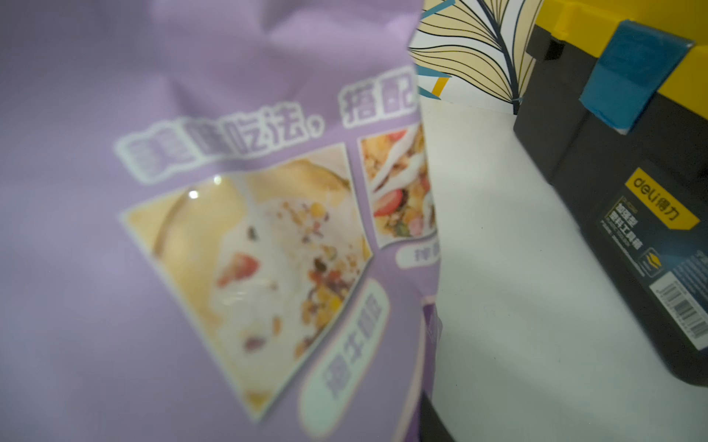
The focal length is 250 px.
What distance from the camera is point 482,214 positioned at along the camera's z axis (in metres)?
0.283

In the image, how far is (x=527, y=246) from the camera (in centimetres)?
25.0

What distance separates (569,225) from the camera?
0.263 meters

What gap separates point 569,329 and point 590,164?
0.481 ft

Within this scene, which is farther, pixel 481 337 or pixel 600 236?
pixel 600 236

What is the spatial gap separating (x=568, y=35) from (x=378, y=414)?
358 mm

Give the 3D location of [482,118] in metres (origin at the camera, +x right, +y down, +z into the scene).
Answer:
(0.235, -0.161, 0.434)

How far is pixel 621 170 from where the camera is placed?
0.205 meters

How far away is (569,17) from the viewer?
0.830 ft

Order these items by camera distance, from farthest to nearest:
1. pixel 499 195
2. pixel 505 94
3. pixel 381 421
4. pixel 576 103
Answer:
pixel 505 94
pixel 499 195
pixel 576 103
pixel 381 421

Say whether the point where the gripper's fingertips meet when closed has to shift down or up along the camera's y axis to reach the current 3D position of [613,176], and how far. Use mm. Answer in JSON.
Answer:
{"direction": "up", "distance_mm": 84}

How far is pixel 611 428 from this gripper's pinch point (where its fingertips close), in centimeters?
19.0

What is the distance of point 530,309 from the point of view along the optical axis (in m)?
0.209

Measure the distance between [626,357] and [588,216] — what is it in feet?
0.387

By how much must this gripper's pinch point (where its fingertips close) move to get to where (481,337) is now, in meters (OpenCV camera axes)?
(0.105, 0.039, 0.102)

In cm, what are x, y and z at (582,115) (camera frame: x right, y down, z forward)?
(22.8, -9.3, 24.1)

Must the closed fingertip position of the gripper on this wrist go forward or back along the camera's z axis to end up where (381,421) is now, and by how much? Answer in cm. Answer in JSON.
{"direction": "back", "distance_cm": 3.5}

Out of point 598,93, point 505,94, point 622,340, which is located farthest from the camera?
point 505,94

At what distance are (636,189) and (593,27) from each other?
13.9 cm

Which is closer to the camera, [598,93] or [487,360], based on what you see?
[487,360]

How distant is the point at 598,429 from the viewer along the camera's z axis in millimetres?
157

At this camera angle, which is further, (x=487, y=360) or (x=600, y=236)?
(x=600, y=236)

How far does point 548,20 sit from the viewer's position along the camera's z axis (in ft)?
0.915

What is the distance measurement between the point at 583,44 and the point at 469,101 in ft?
0.832

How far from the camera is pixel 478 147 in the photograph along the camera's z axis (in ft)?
1.226

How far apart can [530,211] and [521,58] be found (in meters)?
0.273

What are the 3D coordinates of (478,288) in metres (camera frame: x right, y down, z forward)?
(0.118, 0.060, 0.225)
